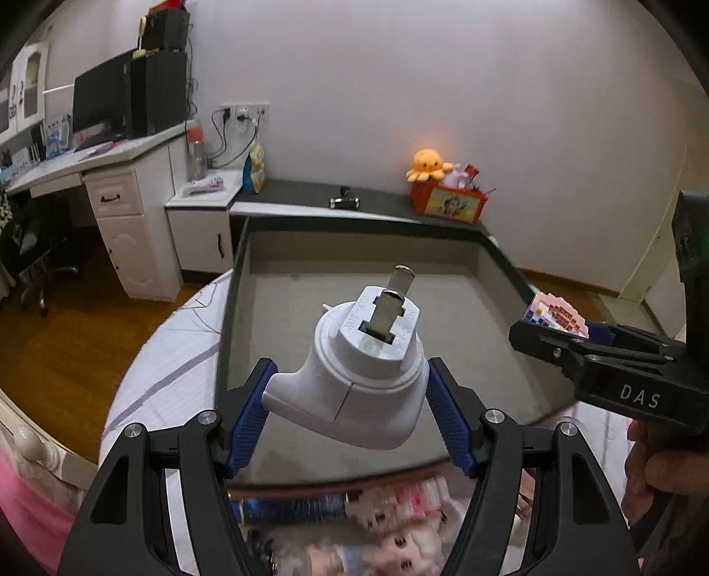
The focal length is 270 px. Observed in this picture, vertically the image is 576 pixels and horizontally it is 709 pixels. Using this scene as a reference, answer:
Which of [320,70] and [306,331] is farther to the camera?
[320,70]

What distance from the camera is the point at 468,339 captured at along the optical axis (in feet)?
0.82

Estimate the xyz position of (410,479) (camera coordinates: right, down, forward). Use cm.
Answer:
(3.1, 9.4, 11.2)

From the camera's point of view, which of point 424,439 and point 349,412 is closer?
point 349,412

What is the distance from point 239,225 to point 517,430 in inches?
44.07

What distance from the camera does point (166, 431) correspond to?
6.4cm

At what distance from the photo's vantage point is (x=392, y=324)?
8.1 cm

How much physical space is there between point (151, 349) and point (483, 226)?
137.6cm

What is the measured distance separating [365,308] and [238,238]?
1106 mm

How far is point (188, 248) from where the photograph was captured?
1.07 metres

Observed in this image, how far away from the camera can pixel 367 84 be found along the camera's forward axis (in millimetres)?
951

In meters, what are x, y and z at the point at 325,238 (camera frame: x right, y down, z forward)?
(-0.024, -0.055, 0.277)

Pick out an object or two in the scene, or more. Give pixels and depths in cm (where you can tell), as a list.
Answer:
- desk [111,177]
- white plug adapter [359,381]: 7.8 cm
- empty grey-lined box [346,266]: 29.6 cm
- plush octopus [426,164]: 106.4 cm
- blue tube [301,507]: 12.1 cm

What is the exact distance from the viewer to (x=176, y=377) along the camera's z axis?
0.18 metres

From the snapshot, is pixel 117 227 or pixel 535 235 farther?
pixel 535 235

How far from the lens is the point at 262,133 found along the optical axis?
3.564 feet

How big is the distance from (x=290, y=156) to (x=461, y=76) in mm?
920

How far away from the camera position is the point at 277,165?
1.20m
